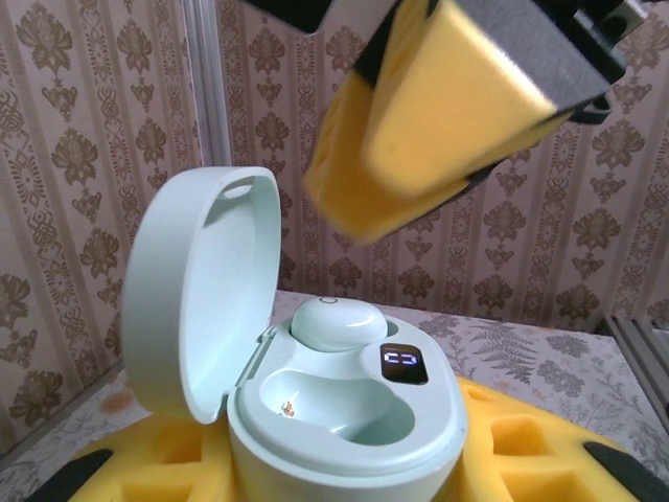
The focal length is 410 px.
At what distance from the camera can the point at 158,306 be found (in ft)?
0.203

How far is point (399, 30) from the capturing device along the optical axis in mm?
105

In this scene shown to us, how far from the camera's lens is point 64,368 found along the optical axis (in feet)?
1.765

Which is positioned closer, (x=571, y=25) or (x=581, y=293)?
(x=571, y=25)

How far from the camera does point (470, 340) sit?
644 mm

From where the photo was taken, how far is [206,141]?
2.514 ft

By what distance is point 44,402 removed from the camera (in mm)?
514

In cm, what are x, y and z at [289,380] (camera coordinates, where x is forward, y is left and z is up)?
(8.1, 1.0, -2.5)

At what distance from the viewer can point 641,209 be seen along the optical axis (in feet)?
2.043

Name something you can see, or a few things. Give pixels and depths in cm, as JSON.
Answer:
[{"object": "case", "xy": [355, 429], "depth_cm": 7.5}]

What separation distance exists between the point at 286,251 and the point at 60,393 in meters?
0.446

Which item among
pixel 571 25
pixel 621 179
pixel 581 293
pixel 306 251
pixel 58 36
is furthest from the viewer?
pixel 306 251

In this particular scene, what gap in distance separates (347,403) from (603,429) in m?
0.539

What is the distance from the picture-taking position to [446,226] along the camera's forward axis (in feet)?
2.365

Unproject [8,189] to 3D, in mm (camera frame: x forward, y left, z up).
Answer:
(449, 367, 69)

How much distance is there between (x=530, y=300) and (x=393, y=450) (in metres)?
0.748

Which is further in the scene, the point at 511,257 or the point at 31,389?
the point at 511,257

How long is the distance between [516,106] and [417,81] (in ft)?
0.070
